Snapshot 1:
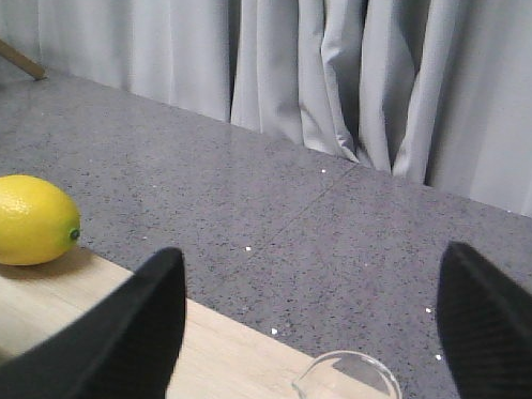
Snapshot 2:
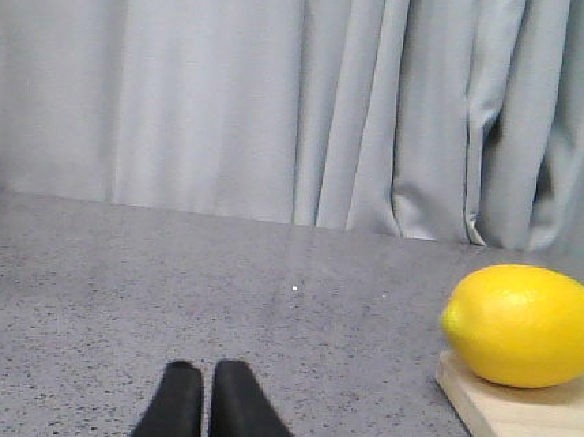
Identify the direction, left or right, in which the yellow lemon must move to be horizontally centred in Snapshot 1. right
